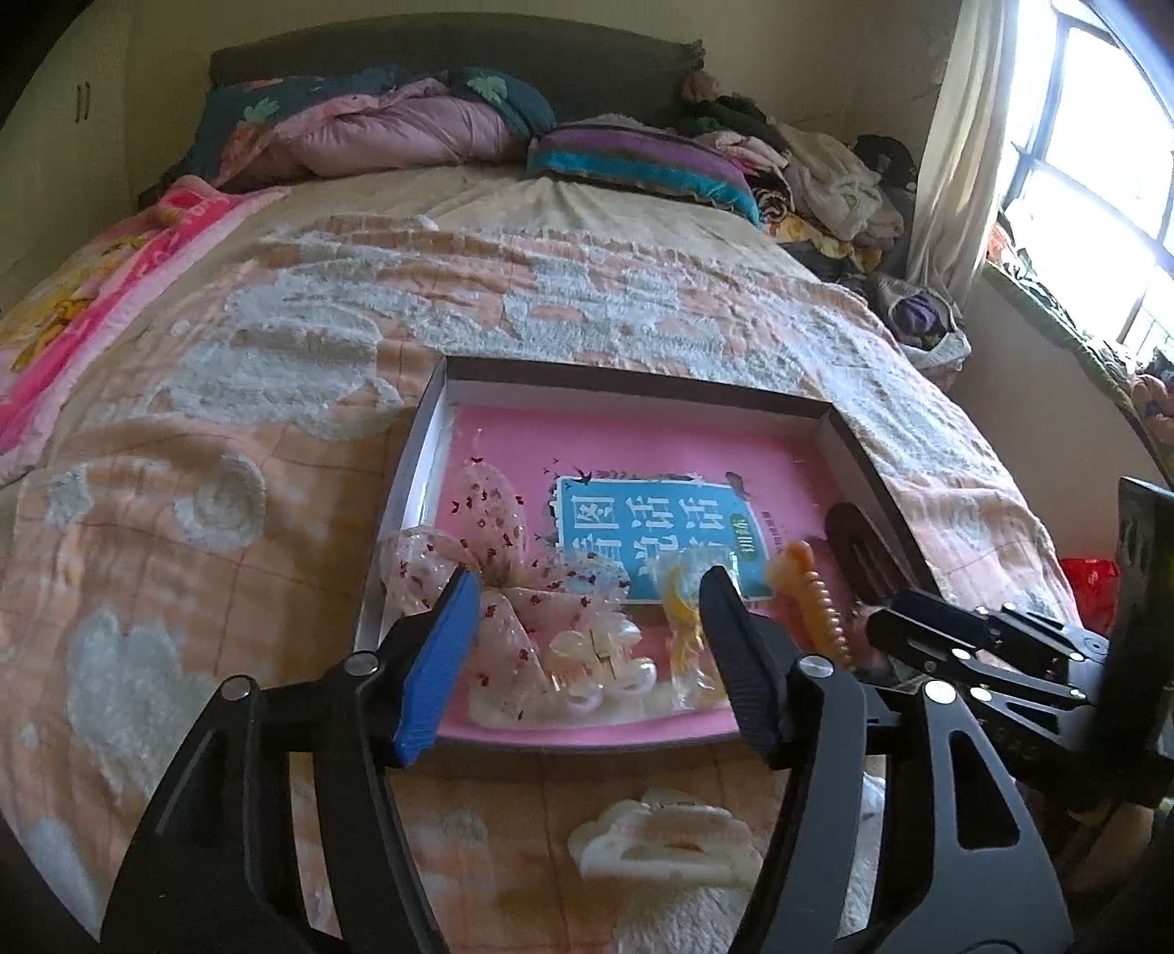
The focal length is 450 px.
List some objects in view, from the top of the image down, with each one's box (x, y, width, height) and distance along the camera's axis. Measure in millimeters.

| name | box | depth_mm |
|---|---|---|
| clothes pile | [679, 70, 291, 319] | 1248 |
| purple striped pillow | [528, 120, 231, 105] | 892 |
| pink shallow box | [354, 357, 579, 394] | 322 |
| white hair claw clip | [546, 612, 111, 102] | 166 |

